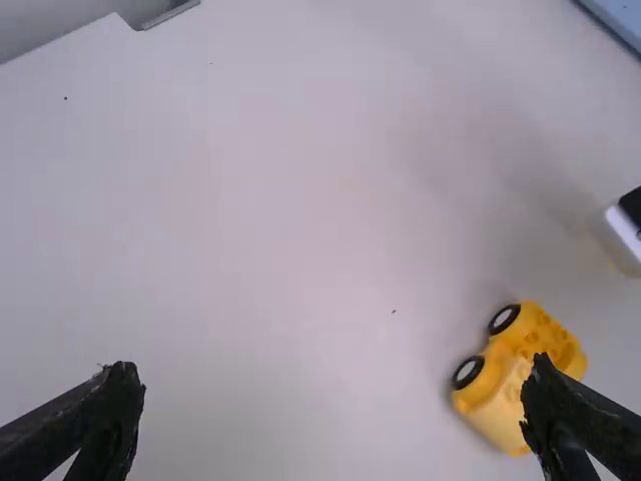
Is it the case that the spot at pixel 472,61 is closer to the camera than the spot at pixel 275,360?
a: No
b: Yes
a

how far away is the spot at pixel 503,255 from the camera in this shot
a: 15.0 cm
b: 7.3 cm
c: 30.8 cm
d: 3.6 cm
c

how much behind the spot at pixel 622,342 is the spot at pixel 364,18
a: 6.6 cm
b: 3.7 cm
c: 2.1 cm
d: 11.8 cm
a

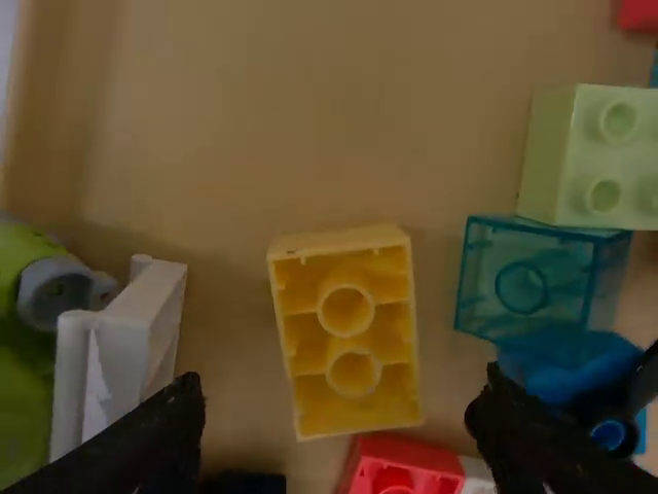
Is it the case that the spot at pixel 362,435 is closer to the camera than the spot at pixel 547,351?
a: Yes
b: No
b

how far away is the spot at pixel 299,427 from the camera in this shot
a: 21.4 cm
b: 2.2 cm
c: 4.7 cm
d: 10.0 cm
d

